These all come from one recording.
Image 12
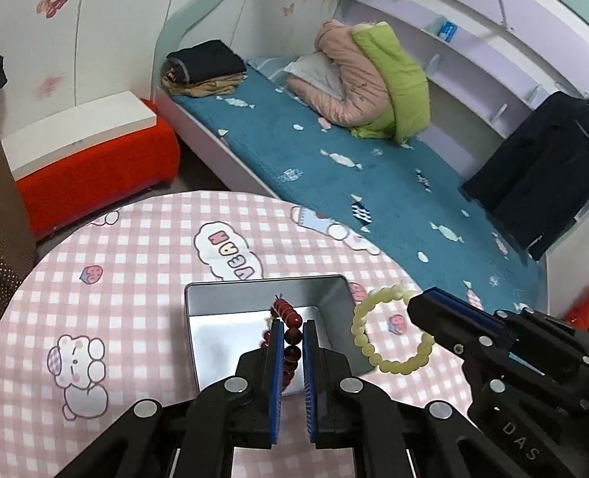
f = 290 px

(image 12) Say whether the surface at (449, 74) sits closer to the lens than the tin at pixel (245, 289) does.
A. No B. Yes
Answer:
A
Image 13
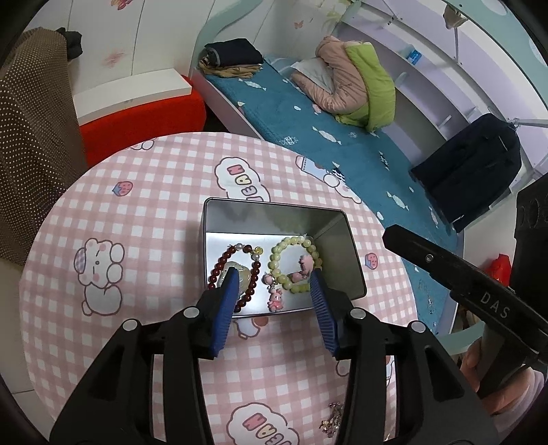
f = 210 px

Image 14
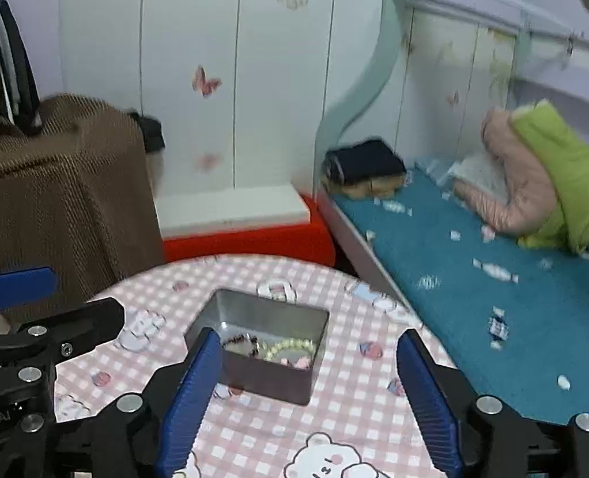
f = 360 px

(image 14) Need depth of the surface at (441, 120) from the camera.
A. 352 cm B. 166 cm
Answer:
B
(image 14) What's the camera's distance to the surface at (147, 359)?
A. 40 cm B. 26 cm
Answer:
A
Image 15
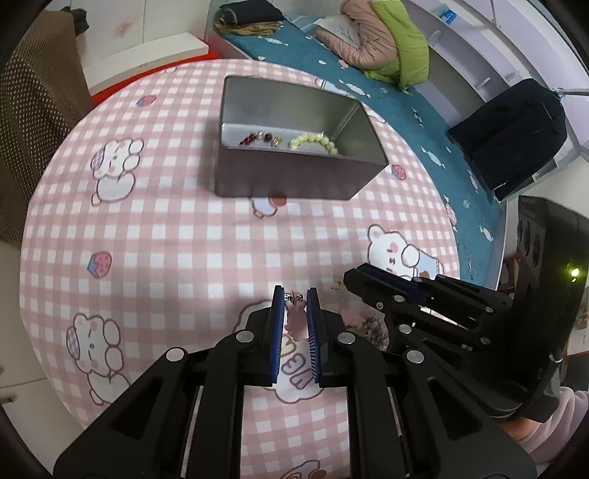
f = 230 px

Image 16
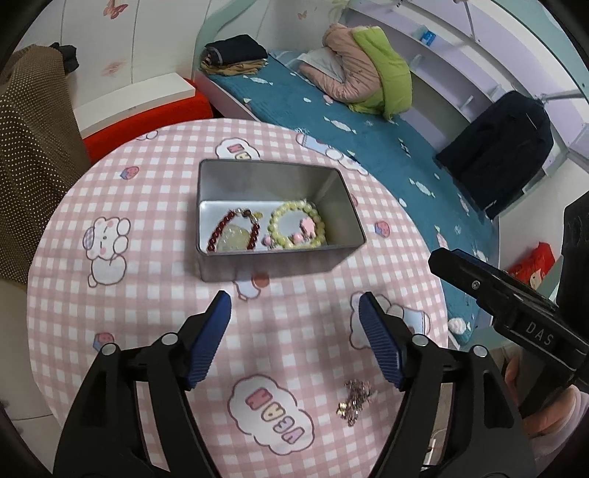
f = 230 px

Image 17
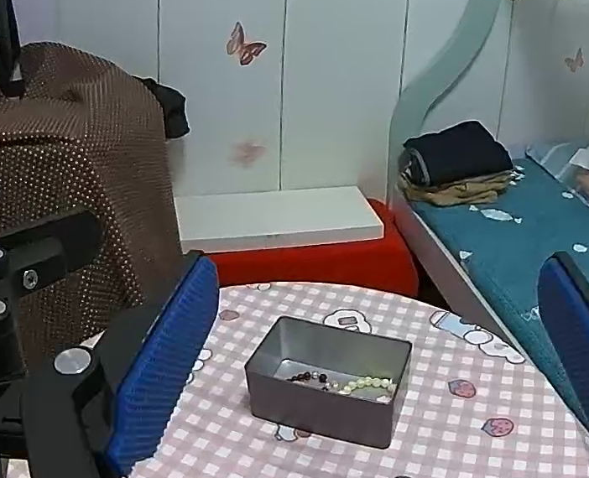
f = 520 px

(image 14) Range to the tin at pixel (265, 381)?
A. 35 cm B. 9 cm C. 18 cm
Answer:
A
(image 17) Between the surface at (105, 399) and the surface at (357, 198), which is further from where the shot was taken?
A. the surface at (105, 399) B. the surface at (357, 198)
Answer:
B
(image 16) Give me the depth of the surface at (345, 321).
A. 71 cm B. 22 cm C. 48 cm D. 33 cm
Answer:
B
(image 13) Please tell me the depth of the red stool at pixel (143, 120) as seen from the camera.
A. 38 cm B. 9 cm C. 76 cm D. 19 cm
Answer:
C
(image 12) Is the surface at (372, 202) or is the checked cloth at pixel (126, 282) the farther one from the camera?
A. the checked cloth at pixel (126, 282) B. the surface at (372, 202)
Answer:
B
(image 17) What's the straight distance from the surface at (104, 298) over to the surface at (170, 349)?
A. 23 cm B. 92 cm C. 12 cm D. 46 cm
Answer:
B
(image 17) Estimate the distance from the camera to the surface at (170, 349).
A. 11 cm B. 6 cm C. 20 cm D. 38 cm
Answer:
A
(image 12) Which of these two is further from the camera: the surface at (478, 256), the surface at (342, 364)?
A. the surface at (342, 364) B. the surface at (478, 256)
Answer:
B
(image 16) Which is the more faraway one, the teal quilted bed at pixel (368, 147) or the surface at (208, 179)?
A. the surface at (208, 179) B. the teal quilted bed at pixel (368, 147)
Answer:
B
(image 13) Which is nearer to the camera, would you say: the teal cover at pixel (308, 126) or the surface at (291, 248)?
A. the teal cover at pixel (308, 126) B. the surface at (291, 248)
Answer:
B
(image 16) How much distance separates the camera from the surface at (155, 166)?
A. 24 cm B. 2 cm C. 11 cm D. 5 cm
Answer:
A
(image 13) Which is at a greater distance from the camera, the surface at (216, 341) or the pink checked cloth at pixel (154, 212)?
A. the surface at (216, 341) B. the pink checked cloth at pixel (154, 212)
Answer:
B
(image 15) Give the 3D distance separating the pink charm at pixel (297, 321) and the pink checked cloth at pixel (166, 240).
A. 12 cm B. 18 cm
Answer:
A
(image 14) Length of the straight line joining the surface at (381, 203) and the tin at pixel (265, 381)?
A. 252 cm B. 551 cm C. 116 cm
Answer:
C
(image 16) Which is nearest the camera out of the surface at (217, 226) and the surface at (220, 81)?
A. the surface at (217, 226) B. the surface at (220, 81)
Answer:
A
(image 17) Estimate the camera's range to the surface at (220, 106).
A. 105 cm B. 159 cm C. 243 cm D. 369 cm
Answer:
B
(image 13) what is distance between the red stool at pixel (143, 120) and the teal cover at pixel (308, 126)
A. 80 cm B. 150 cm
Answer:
A
